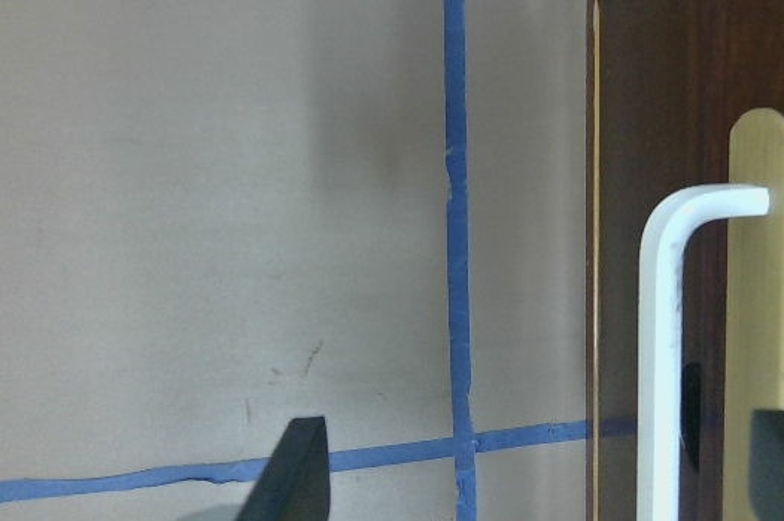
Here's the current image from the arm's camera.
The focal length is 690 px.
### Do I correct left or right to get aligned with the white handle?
right

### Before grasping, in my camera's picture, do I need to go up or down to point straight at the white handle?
up

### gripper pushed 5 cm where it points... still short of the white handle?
no

